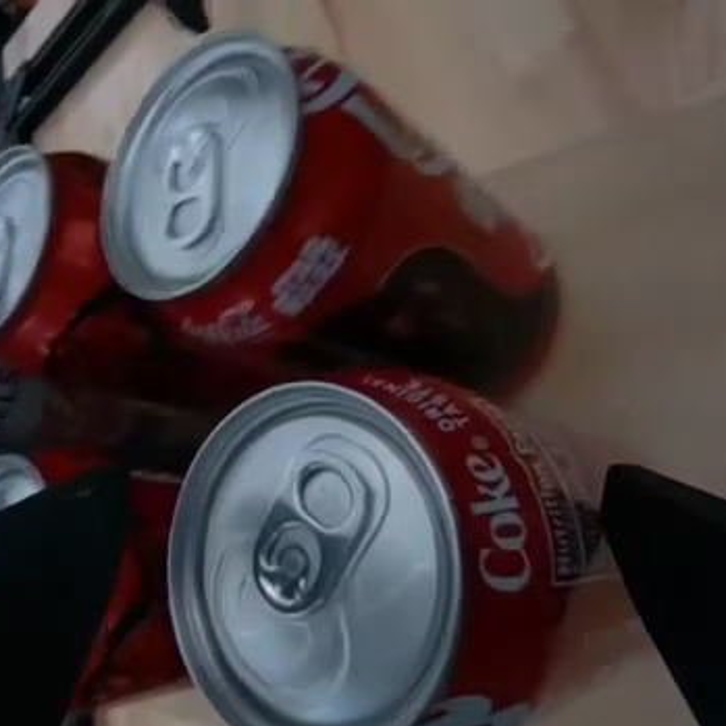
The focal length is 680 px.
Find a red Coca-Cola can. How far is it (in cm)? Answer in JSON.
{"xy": [319, 252], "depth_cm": 12.2}
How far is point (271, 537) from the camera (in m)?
0.100
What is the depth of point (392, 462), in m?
0.097
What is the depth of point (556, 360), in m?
0.201
